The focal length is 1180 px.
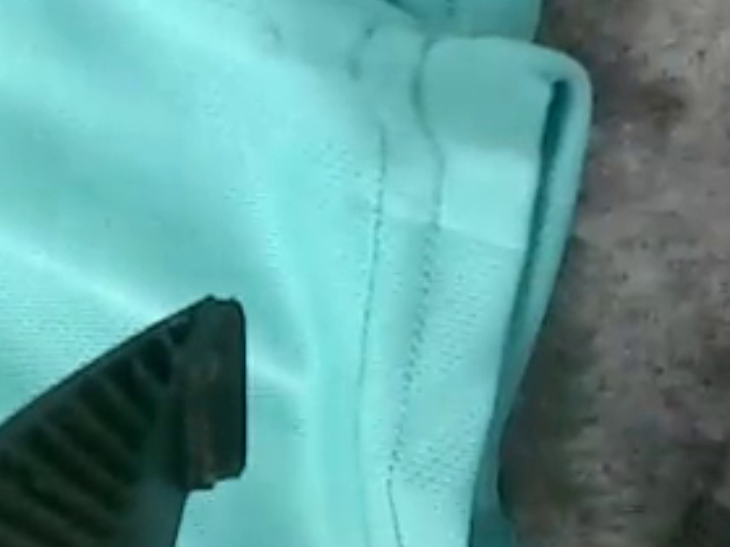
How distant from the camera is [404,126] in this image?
147 mm

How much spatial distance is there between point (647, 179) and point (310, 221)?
0.05m

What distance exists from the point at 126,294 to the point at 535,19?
6.9cm

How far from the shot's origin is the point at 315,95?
14.5 centimetres

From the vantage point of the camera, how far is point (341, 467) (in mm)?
193

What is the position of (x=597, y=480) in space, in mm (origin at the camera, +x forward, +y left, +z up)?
(204, -39, -34)

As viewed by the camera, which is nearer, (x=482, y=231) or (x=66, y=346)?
(x=482, y=231)

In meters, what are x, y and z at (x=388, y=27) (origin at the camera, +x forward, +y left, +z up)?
(0.142, -0.003, 0.030)

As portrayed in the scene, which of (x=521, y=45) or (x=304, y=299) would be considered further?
(x=304, y=299)

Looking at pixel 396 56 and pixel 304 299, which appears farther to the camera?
pixel 304 299

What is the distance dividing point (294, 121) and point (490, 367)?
0.157 ft

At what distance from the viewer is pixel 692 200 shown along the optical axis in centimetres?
16.5

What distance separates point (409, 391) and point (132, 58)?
64 mm

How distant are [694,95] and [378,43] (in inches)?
1.72

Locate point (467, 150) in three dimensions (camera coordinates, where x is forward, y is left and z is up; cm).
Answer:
(14.7, -1.3, 1.5)

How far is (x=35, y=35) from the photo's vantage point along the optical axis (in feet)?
0.47

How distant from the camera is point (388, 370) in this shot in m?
0.17

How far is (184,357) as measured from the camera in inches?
4.78

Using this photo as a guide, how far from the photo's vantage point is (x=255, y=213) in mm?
161

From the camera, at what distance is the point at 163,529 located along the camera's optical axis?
4.34 inches

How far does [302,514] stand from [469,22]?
3.82 inches
